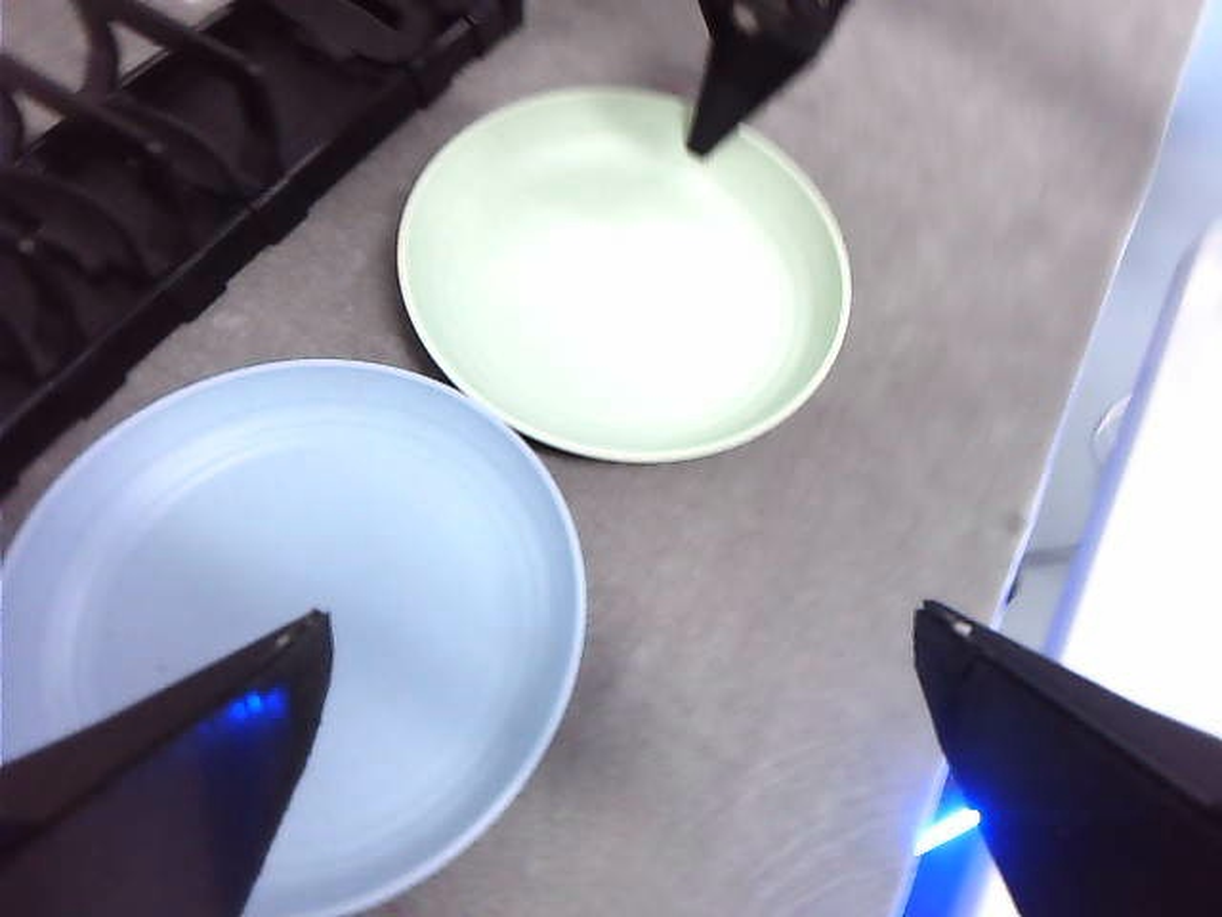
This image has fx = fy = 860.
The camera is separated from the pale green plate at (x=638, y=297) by 407 millimetres.
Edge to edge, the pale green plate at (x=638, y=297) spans 205 millimetres.
